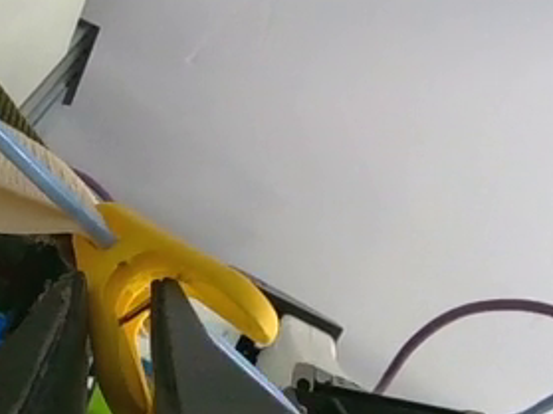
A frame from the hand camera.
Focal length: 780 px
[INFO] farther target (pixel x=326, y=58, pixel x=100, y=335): Pixel x=326, y=58
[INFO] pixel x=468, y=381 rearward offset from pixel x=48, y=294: 80.1 cm
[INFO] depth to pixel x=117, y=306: 14.6 cm
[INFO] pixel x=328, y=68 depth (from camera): 73.8 cm
